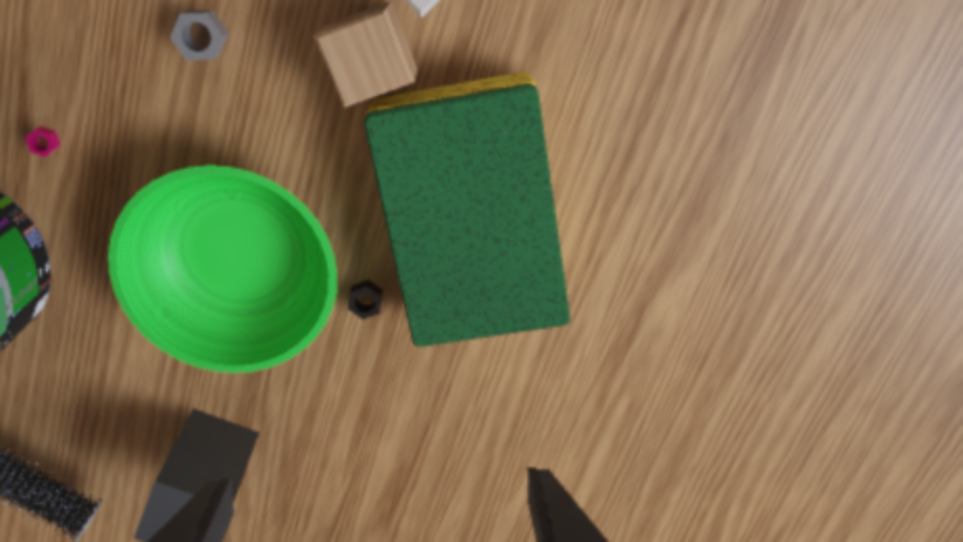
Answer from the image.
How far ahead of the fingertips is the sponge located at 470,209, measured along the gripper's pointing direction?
The sponge located at 470,209 is 0.113 metres ahead.
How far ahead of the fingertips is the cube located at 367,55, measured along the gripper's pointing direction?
The cube located at 367,55 is 0.106 metres ahead.
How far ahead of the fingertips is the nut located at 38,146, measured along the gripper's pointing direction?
The nut located at 38,146 is 0.138 metres ahead.
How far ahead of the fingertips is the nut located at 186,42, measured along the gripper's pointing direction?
The nut located at 186,42 is 0.127 metres ahead.
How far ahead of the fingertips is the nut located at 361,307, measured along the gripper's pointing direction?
The nut located at 361,307 is 0.144 metres ahead.
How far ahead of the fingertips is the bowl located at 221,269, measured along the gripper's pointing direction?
The bowl located at 221,269 is 0.142 metres ahead.
